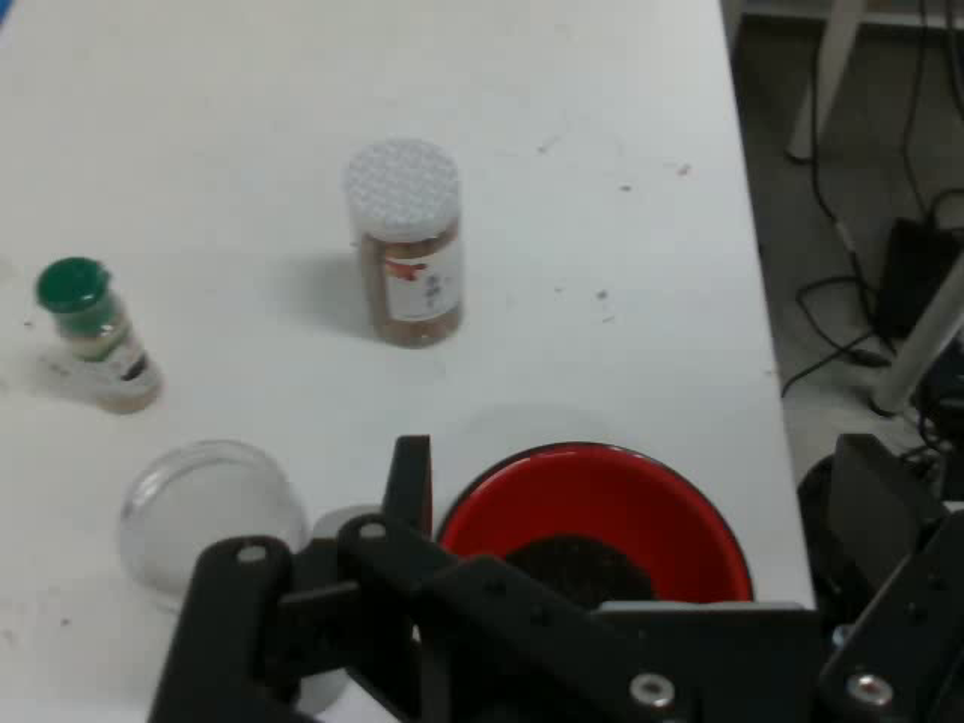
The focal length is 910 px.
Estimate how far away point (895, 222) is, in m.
1.272
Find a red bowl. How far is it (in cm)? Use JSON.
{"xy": [604, 505], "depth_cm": 48.4}
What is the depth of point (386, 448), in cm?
53.4
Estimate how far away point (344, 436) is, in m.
0.538
